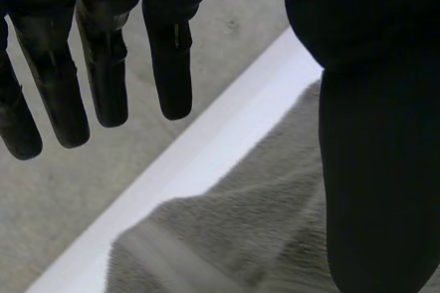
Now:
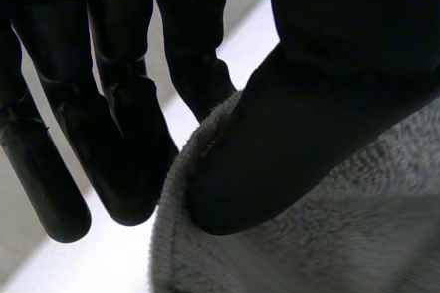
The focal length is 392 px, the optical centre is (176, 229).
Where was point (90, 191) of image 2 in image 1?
[70, 246]
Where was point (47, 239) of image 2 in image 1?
[26, 291]
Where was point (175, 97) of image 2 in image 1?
[156, 159]
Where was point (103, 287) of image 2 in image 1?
out of view
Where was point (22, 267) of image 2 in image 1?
out of view
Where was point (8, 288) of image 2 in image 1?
out of view
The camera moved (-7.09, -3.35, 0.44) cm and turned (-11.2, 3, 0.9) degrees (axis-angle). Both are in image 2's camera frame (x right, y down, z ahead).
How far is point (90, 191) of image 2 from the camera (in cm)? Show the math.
Match in image 1: (70, 246)
Lens distortion: small
Without the rotation = (70, 246) rotated by (11.2, -3, -0.9) degrees = (46, 170)
Shift in x = 46 - 90 = -44 px
Pixels from centre = 46 - 176 = -130 px
Depth = (focal length * move right - pixels from centre * move ahead) / shift = (392 * (-7.09) - (-130) * 0.44) / (-44) = (-2779.28 - (-57.2)) / (-44) = -2722.08 / (-44) = 61.9 cm
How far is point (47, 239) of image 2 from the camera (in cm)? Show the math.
Match in image 1: (26, 291)
Lens distortion: small
Without the rotation = (26, 291) rotated by (11.2, -3, -0.9) degrees = (4, 217)
Shift in x = 4 - 47 = -43 px
Pixels from centre = 4 - 176 = -172 px
Depth = (focal length * move right - pixels from centre * move ahead) / shift = (392 * (-7.09) - (-172) * 0.44) / (-43) = (-2779.28 - (-75.68)) / (-43) = -2703.6 / (-43) = 62.9 cm
